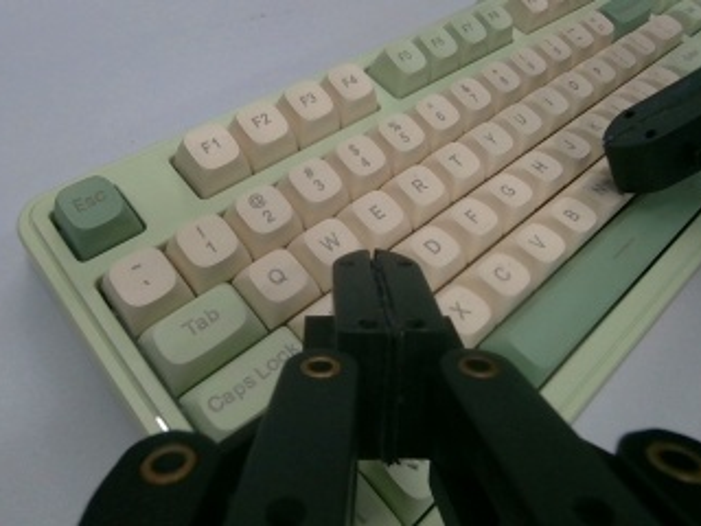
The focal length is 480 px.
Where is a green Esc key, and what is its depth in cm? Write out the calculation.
Position in the image: (95, 207)
Opposite edges: (59, 234), (125, 198)
Size in pixels = sqrt((125 - 59)^2 + (234 - 198)^2) = 75 px
Physical size ≈ 2.1 cm
Distance from the camera = focal length * physical size / size in pixels = 480 * 2.1 / 75 = 13.4 cm
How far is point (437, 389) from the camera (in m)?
0.072
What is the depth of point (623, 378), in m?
0.154
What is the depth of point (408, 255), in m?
0.139
